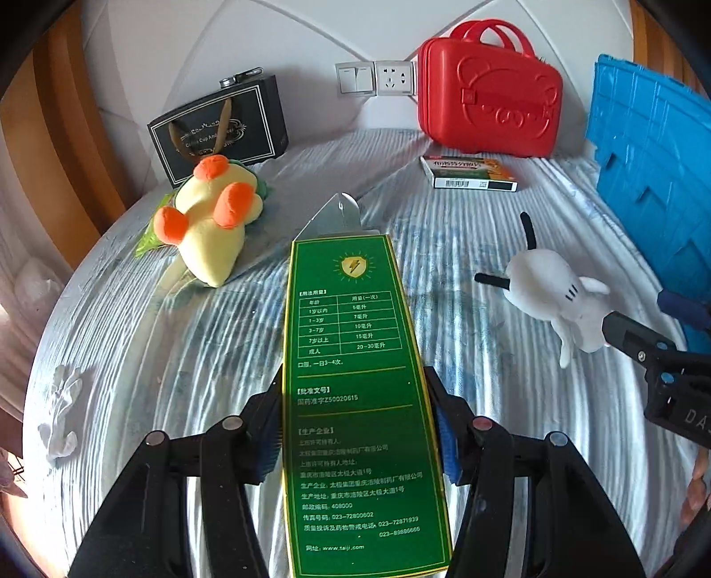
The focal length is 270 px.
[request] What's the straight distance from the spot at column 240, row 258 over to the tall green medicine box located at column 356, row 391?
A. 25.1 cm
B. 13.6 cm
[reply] A.
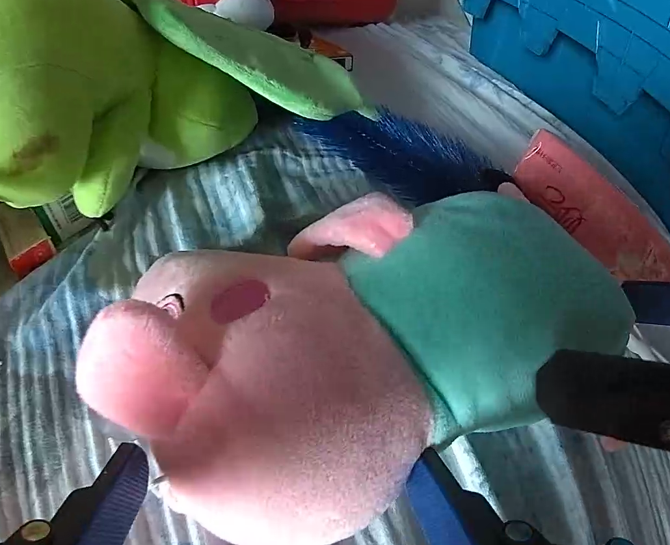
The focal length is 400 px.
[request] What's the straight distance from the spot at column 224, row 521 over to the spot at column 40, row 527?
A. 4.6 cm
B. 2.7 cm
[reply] A.
